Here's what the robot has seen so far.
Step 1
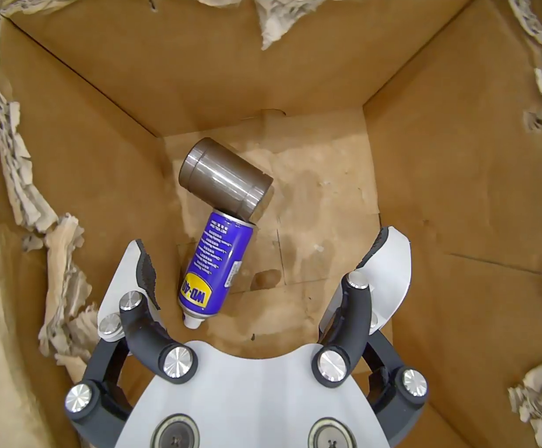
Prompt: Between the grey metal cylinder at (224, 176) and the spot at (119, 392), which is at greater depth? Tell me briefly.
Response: The grey metal cylinder at (224, 176).

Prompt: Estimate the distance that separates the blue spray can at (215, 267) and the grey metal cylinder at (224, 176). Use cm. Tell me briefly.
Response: roughly 7 centimeters

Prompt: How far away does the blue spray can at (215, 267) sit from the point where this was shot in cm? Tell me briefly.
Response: Looks like 18 centimeters.

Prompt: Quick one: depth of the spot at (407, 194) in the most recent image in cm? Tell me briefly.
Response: I'd say 18 centimeters.

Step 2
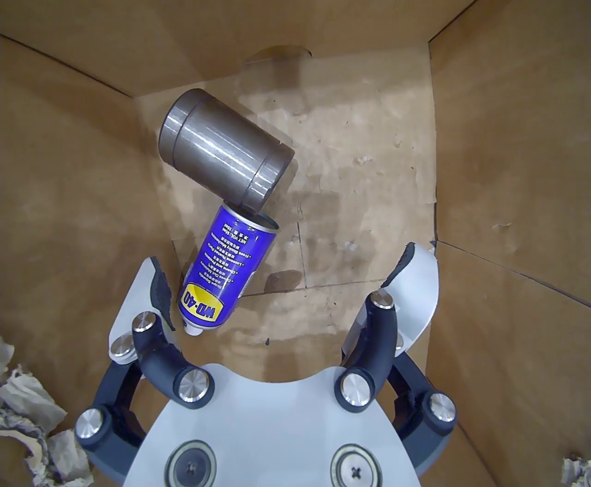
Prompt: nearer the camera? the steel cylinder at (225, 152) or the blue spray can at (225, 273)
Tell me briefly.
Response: Should be the steel cylinder.

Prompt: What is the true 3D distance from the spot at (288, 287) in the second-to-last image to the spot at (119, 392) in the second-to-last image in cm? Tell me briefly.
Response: Estimated: 18 centimeters.

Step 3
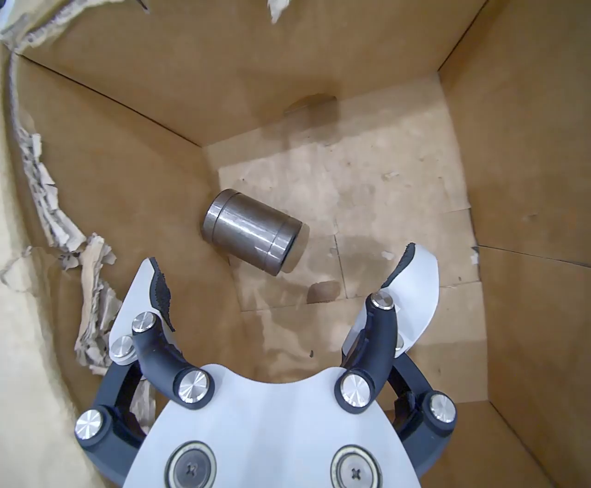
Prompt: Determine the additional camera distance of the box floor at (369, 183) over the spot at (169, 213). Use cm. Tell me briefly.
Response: 3 centimeters more distance.

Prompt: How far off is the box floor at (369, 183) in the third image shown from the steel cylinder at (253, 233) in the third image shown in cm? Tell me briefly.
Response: Straight line: 11 centimeters.

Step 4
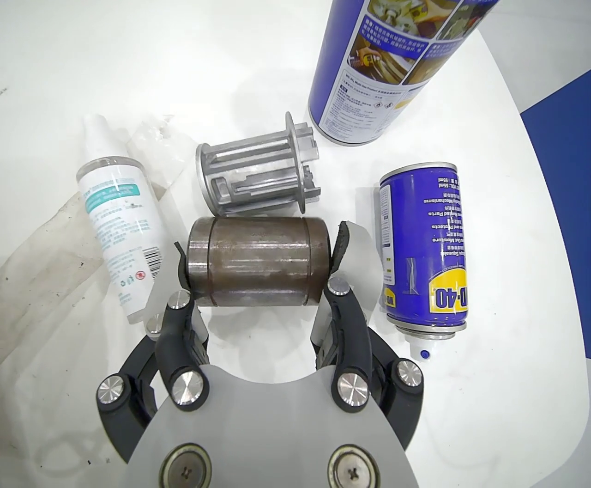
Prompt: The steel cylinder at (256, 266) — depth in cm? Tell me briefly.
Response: Roughly 10 centimeters from the viewpoint.

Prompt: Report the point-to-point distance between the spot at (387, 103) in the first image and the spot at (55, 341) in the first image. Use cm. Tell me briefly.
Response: I get 26 centimeters.

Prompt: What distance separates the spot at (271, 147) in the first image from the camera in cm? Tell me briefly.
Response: Its depth is about 22 centimeters.

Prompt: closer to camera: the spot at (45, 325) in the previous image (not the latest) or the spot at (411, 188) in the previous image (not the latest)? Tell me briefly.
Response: I'd say the spot at (45, 325) in the previous image (not the latest).

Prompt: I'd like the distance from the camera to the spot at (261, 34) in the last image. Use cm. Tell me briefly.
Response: Around 17 centimeters.

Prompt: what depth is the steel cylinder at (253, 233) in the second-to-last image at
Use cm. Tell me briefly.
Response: Roughly 17 centimeters.

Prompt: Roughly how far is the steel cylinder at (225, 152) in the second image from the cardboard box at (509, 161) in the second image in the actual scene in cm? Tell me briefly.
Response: Somewhere around 15 centimeters.

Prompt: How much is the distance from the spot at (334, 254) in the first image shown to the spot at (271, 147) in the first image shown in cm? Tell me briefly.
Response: 13 centimeters or so.

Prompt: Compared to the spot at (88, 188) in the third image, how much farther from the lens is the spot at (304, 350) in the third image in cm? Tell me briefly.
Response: Looks like 11 centimeters.

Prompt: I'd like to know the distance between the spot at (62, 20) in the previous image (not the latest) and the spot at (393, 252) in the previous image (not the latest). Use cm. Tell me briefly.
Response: 24 centimeters

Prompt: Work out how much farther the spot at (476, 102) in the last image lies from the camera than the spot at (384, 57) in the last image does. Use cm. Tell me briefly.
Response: The gap is 8 centimeters.

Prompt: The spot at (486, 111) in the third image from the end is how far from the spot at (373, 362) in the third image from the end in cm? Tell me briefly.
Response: About 15 centimeters, straight-line.

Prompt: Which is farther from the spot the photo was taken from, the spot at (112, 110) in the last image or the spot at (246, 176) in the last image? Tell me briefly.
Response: The spot at (112, 110) in the last image lies farther out.

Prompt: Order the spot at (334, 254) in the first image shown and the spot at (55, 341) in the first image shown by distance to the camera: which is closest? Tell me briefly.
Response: Pretty sure it's the spot at (55, 341) in the first image shown.

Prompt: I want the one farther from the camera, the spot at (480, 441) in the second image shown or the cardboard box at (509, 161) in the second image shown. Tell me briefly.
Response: The spot at (480, 441) in the second image shown is the more distant one.

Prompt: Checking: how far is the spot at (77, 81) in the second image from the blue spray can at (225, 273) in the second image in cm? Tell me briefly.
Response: I get 13 centimeters.

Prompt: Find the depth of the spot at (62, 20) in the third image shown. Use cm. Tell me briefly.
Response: Its depth is about 7 centimeters.

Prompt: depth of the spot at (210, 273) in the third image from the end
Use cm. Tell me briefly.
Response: Depth: 15 centimeters.

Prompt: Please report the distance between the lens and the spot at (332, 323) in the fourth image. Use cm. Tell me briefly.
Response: Around 8 centimeters.

